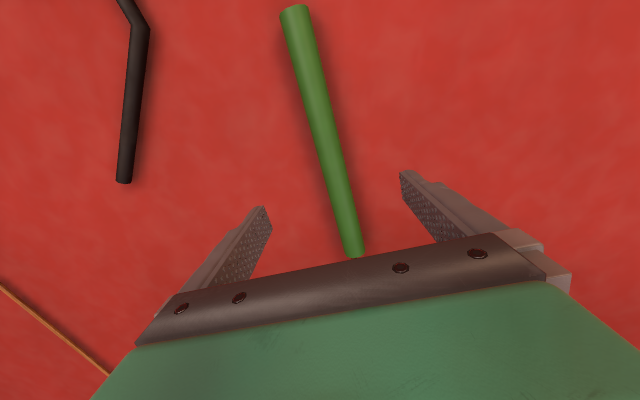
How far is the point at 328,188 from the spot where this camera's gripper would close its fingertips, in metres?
0.148

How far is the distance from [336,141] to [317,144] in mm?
26

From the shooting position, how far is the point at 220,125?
332 millimetres

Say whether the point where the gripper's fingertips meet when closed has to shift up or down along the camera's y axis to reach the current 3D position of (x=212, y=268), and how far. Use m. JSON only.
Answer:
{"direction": "down", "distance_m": 0.032}

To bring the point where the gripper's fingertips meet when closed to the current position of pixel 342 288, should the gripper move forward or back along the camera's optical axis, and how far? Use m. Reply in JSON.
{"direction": "back", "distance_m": 0.122}

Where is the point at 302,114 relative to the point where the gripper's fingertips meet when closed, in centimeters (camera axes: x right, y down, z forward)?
(-3.5, -12.3, 13.6)

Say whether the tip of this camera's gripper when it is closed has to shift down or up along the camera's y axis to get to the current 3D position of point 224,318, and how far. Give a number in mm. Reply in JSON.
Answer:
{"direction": "down", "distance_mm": 32}

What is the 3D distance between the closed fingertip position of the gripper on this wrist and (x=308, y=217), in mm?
202

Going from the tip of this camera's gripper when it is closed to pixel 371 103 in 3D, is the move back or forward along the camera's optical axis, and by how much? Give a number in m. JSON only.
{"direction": "forward", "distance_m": 0.127}

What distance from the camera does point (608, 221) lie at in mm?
362

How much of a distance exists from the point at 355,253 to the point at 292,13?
12.81 inches

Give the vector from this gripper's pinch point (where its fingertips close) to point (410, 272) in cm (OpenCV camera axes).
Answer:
(1.5, 1.8, -12.3)

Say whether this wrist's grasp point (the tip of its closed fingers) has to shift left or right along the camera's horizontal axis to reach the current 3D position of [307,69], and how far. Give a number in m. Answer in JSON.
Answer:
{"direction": "left", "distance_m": 0.025}

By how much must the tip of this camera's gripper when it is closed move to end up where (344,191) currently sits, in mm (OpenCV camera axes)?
(26, -14, 142)

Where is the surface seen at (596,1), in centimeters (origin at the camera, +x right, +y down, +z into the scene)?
(31.8, -22.8, 26.1)

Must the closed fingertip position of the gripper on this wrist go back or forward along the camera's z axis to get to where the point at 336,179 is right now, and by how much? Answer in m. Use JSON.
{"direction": "forward", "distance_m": 0.135}

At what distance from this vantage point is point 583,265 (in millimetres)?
395

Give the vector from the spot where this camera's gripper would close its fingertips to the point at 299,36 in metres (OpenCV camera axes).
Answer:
(-0.033, -0.187, 0.072)

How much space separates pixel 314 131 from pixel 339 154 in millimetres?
46

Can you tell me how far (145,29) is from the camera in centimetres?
28.0
